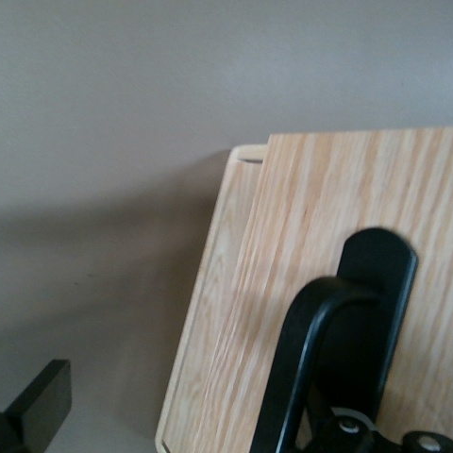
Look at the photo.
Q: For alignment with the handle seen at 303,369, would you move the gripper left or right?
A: Right.
